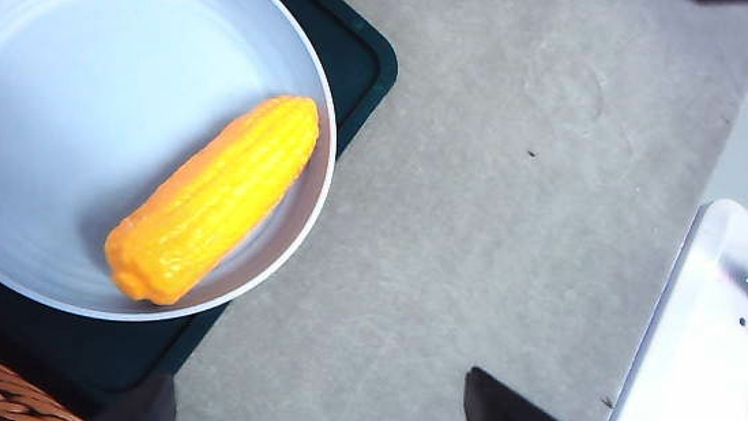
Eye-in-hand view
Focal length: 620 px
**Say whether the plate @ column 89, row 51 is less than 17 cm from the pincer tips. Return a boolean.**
False

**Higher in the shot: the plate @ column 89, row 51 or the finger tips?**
The plate @ column 89, row 51

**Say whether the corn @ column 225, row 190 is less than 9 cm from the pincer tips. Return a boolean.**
False

